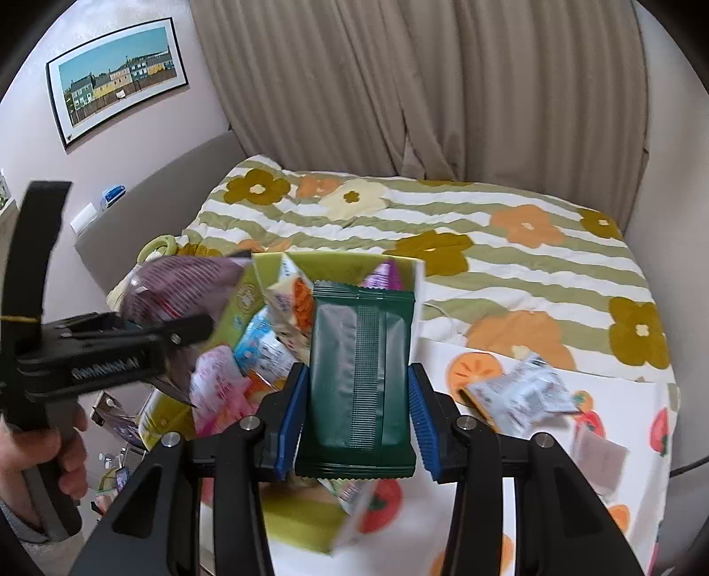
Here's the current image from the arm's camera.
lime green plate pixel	lime green plate not visible
